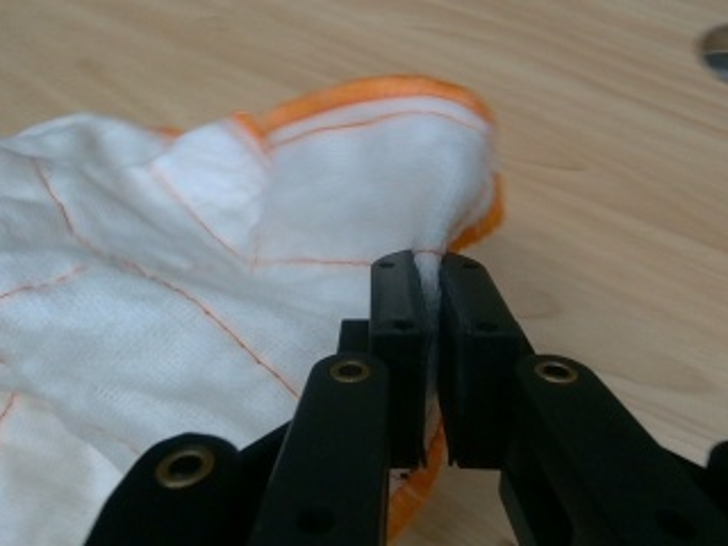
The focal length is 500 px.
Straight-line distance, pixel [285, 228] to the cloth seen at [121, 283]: 0.06 metres.
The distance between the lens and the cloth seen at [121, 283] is 0.16 metres.
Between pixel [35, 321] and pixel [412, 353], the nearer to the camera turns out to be pixel [412, 353].
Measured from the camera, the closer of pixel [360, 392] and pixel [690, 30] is pixel [360, 392].
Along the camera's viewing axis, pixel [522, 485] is 0.07 metres out.
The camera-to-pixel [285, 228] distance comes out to 0.17 metres.
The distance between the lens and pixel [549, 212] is 0.18 metres.
